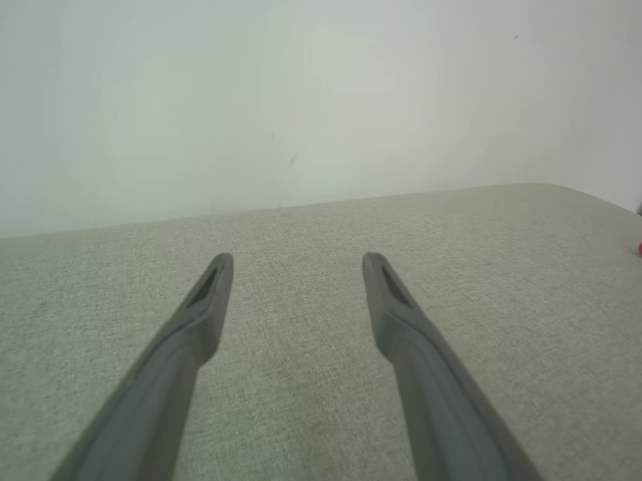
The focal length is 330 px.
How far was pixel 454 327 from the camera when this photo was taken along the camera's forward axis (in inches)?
7.70

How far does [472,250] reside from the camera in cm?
28.4

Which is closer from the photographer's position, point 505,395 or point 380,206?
point 505,395

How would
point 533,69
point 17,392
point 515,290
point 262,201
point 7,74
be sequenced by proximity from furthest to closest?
point 533,69 > point 262,201 > point 7,74 > point 515,290 > point 17,392

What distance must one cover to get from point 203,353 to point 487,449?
0.200 ft

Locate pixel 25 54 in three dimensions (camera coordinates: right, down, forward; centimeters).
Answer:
(-28.6, -18.1, 27.6)

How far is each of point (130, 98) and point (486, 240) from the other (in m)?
0.391

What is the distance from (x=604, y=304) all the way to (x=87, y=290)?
0.343 m

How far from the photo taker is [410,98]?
49.6 cm

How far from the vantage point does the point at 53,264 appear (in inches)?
7.68

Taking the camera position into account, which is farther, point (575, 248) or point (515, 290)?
point (575, 248)

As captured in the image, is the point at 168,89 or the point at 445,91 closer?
the point at 168,89

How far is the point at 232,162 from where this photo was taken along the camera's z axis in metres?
0.423

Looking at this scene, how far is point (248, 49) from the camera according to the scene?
36.6 centimetres

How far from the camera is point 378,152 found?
0.519 metres

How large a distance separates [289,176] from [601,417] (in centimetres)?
40.0

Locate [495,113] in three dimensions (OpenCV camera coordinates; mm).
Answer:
(301, -221, 583)

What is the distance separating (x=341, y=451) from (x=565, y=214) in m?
0.427

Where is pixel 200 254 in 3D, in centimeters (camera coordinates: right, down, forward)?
(-8.6, 1.0, 22.6)

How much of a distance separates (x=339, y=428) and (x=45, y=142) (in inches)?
15.68

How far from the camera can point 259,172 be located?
44.6cm

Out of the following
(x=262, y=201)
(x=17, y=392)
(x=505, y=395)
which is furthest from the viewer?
(x=262, y=201)

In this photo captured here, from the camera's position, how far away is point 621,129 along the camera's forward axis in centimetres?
77.1
